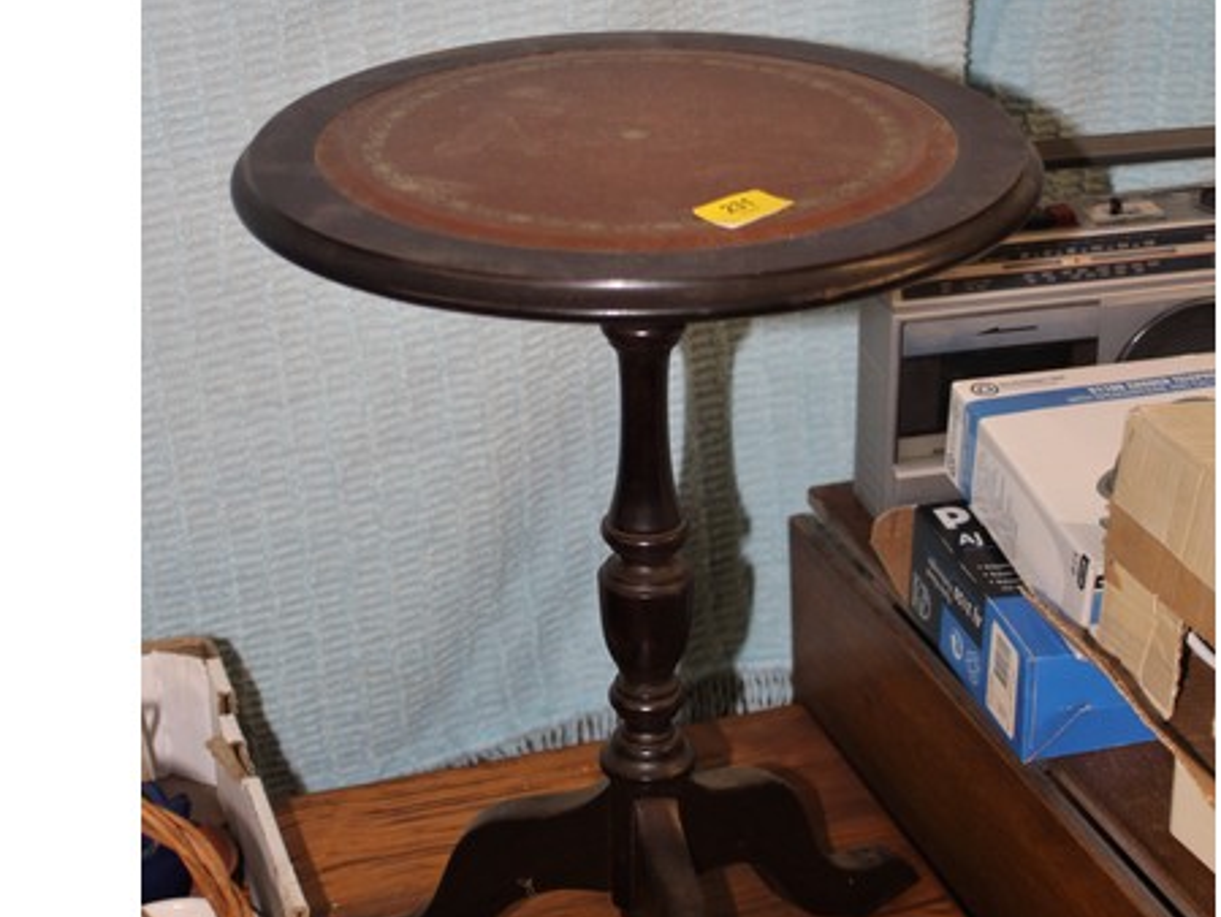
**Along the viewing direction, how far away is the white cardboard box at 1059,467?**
1.48 meters

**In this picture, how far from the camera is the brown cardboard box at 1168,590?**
1.35 meters

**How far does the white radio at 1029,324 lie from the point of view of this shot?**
1.61 meters

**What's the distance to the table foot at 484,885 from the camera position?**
1.55 meters

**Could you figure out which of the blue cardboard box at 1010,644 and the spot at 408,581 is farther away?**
the spot at 408,581

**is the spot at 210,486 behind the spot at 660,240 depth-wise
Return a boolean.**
true

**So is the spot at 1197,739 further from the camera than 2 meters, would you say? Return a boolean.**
false

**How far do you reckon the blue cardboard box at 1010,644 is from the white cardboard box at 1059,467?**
0.09 meters

